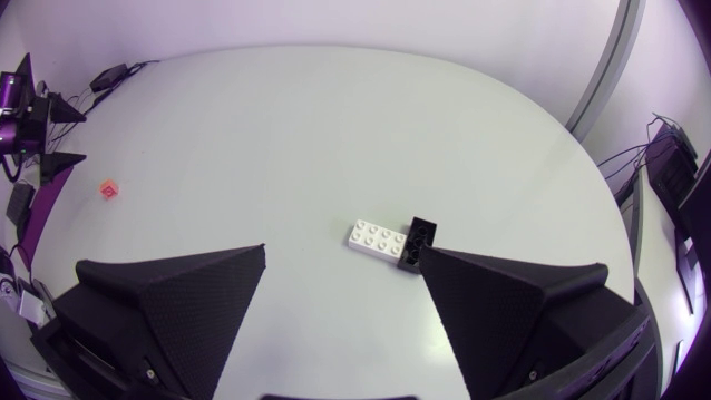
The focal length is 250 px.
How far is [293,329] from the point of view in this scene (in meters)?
0.25

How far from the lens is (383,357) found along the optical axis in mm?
233

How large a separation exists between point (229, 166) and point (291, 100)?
0.19 m

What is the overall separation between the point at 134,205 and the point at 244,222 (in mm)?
236

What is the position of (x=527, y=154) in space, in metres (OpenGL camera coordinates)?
(0.343, 0.085, -0.414)

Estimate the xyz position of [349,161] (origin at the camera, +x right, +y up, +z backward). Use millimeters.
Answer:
(-9, 59, -382)

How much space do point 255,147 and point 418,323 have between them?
35.4cm

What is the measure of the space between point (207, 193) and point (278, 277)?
6.99 inches

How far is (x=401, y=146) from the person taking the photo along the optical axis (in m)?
0.40

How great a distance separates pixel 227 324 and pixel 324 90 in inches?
19.61

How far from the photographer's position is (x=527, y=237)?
0.32 meters

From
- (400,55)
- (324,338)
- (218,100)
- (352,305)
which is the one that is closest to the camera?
(324,338)

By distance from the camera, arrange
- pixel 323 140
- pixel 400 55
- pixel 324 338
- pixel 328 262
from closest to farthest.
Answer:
pixel 324 338
pixel 328 262
pixel 323 140
pixel 400 55

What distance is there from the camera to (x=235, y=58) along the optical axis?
0.61 meters

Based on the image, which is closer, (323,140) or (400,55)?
(323,140)

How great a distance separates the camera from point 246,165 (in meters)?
0.37

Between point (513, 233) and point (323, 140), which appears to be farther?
point (323, 140)

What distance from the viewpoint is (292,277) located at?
27.9 cm

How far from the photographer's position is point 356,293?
0.896 ft

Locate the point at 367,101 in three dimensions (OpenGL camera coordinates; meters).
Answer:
(0.024, 0.192, -0.472)

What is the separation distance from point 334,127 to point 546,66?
28.29 inches

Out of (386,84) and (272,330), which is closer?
(272,330)

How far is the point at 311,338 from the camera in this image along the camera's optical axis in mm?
242
